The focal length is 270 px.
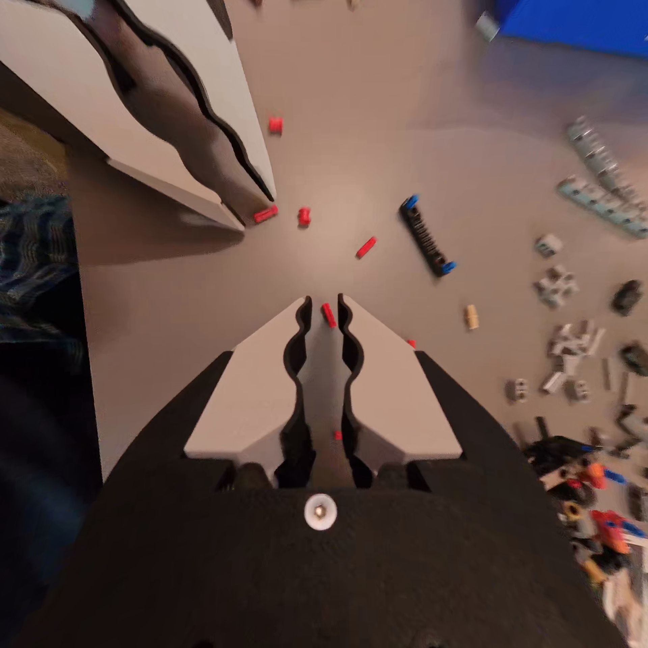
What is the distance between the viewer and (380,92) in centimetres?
18.8

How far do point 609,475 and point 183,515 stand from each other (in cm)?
23.4

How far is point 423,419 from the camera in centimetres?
7.1

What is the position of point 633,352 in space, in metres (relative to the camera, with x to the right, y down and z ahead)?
(0.221, 0.021, 0.194)

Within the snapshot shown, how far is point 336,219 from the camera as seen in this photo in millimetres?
177

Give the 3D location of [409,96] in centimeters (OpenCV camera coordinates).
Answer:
(6.0, -16.0, 19.1)

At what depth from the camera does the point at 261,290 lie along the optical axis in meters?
0.17

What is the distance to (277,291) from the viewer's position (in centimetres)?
16.8

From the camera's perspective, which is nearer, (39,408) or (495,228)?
(39,408)

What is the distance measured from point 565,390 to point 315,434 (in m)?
0.18

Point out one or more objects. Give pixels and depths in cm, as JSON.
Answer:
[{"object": "half-built model", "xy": [578, 491], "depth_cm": 16.0}, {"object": "table", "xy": [385, 87], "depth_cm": 18.9}]

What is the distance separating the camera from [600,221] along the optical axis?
0.21 m

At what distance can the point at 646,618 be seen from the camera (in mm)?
180

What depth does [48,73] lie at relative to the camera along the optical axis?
0.295ft

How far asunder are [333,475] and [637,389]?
23.3cm

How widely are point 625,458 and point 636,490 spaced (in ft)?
0.09

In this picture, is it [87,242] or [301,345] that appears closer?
[301,345]
